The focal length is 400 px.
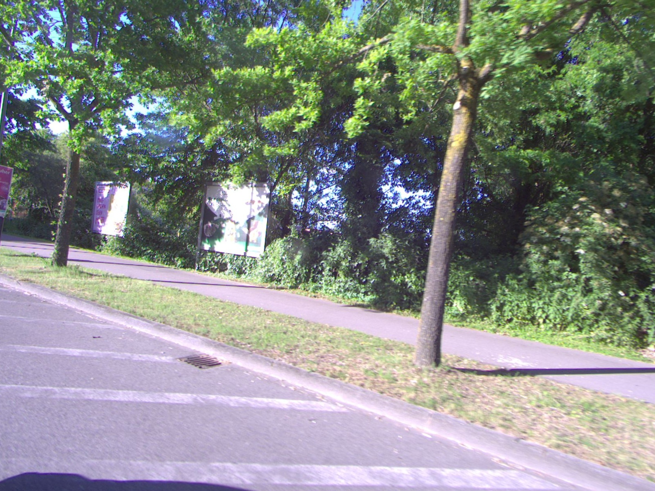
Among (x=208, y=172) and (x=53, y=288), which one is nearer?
(x=53, y=288)

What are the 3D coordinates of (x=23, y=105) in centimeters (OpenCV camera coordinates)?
(-1196, -532, 1654)

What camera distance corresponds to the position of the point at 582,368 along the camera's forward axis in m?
6.51

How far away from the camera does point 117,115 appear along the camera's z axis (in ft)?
26.2

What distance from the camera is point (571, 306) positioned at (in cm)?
867

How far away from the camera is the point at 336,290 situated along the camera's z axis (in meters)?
12.5

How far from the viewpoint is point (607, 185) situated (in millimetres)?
9208

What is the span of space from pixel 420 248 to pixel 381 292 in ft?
5.34

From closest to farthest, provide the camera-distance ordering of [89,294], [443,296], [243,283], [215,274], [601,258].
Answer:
[443,296] → [89,294] → [601,258] → [243,283] → [215,274]

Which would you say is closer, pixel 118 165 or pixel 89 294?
pixel 89 294

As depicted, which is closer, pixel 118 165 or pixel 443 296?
pixel 443 296

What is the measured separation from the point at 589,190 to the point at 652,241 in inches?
66.4

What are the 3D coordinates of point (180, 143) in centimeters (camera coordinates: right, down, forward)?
(-755, -503, 2124)

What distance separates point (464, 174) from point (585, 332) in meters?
5.69

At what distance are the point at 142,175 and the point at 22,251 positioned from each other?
194 inches

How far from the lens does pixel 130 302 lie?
7.75 metres

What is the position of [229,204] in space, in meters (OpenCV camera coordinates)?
(-4.08, -1.65, 17.06)

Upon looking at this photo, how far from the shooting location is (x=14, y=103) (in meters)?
15.9

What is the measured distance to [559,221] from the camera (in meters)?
9.91

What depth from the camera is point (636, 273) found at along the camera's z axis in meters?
9.85

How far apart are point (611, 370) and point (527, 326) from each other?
272 cm

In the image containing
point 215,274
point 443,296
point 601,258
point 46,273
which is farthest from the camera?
point 215,274

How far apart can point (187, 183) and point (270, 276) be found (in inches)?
261
